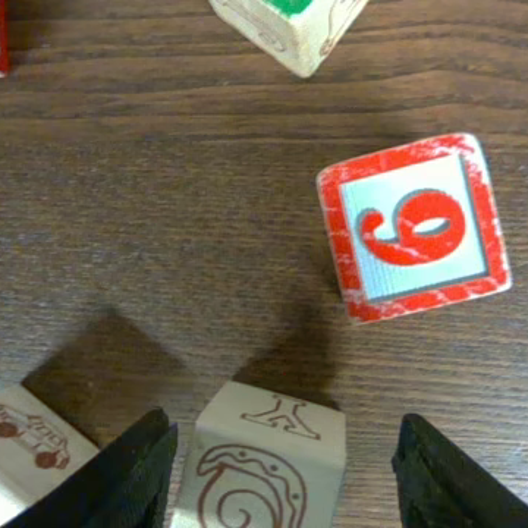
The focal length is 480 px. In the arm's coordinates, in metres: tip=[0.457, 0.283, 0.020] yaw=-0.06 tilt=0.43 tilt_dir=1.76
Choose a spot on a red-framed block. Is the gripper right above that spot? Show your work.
Red-framed block: at (408, 197)
Spot straight below the gripper: (280, 437)
Error right in the picture ≈ 0.023 m
Error up in the picture ≈ 0.047 m
Picture right, in the arm's axes = (cos(yaw), sin(yaw)) = (cos(-0.06), sin(-0.06)) = (0.998, -0.060)
Picture up, in the arm's axes = (-sin(yaw), cos(yaw)) = (0.060, 0.998)
Move = error right * picture right + error up * picture up = 0.023 * (0.998, -0.060) + 0.047 * (0.060, 0.998) = (0.026, 0.046) m
New position = tip + move = (0.457, 0.283) + (0.026, 0.046) = (0.483, 0.329) m
Length of the move = sqrt(0.026^2 + 0.046^2) = 0.053 m
Lined up (within 0.02 m)? 0.053 >= 0.02, so no
